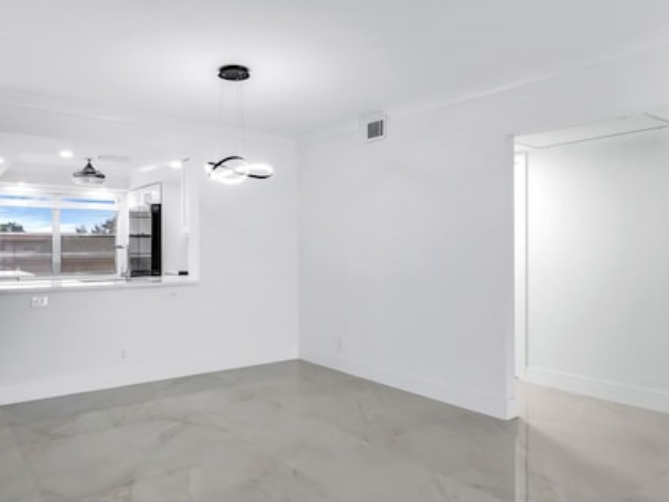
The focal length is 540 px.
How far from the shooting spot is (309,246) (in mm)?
6462

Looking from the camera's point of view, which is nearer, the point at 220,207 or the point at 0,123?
the point at 0,123

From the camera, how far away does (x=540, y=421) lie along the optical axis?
4.46 m

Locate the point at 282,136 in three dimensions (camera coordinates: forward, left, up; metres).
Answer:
(6.43, 0.62, 1.34)

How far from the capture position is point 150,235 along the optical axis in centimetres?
867

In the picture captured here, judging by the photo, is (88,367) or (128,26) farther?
(88,367)

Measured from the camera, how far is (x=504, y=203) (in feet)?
14.9

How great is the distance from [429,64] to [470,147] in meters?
0.93

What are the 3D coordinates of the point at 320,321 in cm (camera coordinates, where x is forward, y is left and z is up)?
(629, 17, -82)

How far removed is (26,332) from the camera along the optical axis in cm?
457

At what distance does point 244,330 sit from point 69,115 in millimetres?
2890

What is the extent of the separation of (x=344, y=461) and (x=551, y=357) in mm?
3098

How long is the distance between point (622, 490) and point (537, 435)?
926 millimetres

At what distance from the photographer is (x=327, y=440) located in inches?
150

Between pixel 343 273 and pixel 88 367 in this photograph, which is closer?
pixel 88 367

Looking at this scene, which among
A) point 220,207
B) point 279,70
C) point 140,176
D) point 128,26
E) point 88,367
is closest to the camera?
point 128,26

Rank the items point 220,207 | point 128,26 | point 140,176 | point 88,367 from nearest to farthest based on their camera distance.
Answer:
point 128,26 < point 88,367 < point 220,207 < point 140,176

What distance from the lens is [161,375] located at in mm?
5421

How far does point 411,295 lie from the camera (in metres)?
5.26

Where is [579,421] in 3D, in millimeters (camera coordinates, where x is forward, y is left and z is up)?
(4499, -1942, -1373)

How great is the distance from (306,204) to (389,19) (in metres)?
3.33

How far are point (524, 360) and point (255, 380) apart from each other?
285 cm

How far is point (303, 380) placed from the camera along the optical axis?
18.2 ft
